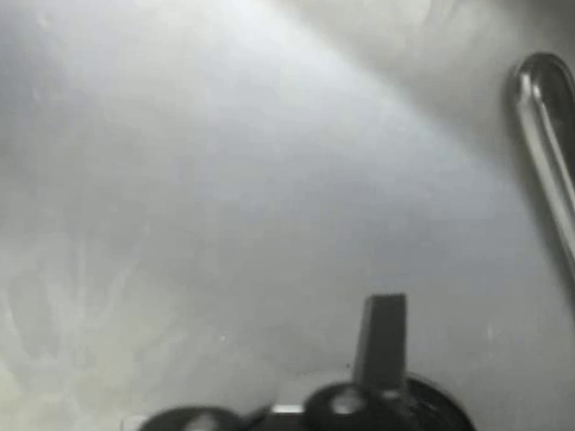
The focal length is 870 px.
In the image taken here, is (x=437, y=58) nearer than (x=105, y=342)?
Yes

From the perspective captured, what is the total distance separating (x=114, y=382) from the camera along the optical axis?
0.999ft

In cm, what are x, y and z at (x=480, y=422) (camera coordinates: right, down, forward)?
(6.6, 7.1, 29.2)

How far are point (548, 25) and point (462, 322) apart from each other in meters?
0.101

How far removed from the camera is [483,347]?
0.948ft

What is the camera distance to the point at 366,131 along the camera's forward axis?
283 mm

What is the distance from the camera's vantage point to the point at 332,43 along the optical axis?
0.916 ft

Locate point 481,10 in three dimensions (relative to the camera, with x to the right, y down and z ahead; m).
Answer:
(0.061, -0.065, 0.271)

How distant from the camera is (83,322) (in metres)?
0.302

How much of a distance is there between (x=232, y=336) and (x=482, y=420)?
0.294 feet

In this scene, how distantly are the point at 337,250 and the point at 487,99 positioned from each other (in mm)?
70

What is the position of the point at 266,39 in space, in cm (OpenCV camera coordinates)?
(-0.6, -5.5, 28.1)

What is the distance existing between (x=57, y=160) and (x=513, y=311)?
15.5cm

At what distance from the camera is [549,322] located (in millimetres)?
285

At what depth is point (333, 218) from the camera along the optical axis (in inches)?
11.34

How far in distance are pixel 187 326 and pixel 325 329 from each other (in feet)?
0.149

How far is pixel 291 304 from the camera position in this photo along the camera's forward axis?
29.4 cm

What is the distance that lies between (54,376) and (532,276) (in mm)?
162

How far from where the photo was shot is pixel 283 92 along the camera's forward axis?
28.3 cm
